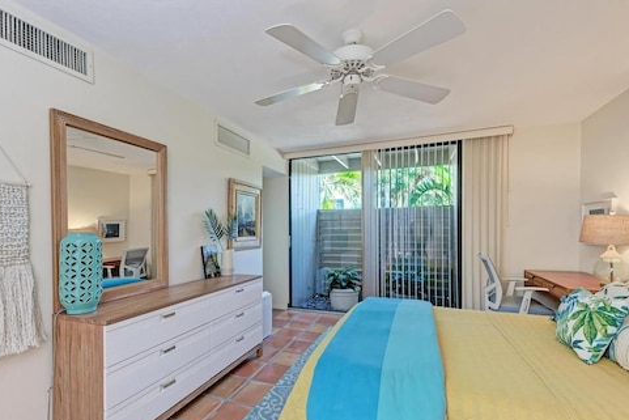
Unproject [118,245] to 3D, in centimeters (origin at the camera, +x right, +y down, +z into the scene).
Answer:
(-142, 26, 206)

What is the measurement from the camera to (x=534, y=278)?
3.33 meters

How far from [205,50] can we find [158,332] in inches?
74.2

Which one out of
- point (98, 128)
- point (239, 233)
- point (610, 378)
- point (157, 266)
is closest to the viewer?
point (610, 378)

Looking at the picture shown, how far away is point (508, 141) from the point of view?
3.78 m

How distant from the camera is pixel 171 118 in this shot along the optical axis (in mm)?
2602

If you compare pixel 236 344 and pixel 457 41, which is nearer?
pixel 457 41

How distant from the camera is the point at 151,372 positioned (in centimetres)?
170

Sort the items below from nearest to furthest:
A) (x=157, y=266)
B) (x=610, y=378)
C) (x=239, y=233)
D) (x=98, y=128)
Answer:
(x=610, y=378) → (x=98, y=128) → (x=157, y=266) → (x=239, y=233)

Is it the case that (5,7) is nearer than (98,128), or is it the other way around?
(5,7)

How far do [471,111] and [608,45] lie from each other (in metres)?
1.17

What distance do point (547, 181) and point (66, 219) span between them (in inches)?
185

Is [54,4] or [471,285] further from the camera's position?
[471,285]

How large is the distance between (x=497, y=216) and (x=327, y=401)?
3395 millimetres

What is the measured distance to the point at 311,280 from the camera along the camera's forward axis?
5213 mm

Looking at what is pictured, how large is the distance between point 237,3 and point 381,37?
0.88 m

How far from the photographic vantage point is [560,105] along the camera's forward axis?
122 inches

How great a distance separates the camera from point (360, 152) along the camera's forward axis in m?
4.35

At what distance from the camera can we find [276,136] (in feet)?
13.0

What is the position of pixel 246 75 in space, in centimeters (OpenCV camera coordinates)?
(-55, -105, 238)

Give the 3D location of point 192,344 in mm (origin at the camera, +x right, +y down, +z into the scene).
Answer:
(-882, 974, 2037)

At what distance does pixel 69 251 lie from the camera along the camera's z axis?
5.29 ft

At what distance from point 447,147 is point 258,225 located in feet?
8.92
